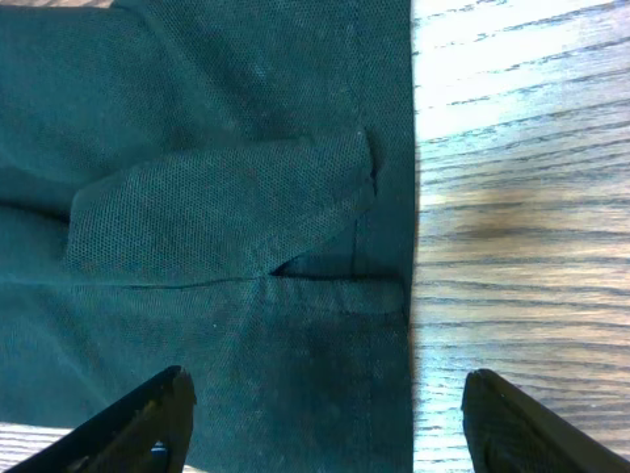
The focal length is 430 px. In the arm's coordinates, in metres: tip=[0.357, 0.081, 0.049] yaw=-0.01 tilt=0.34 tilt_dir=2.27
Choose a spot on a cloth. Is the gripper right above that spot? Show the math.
Cloth: pixel (163, 163)
Going straight down, the gripper lands at: (363, 309)
Gap right in the image ≈ -0.071 m
Gap up in the image ≈ 0.049 m
Image right, in the arm's axes = (cos(yaw), sin(yaw)) = (cos(-0.01), sin(-0.01)) = (1.000, -0.010)
Image up, in the arm's axes = (-sin(yaw), cos(yaw)) = (0.010, 1.000)
Move = gap right × image right + gap up × image up = -0.071 × (1.000, -0.010) + 0.049 × (0.010, 1.000) = (-0.071, 0.050) m
New position = tip + move = (0.357, 0.081) + (-0.071, 0.050) = (0.286, 0.131) m
Distance to move = √((-0.071)² + 0.050²) = 0.087 m
Lined up (within 0.02 m)? 0.087 ≥ 0.02, so no
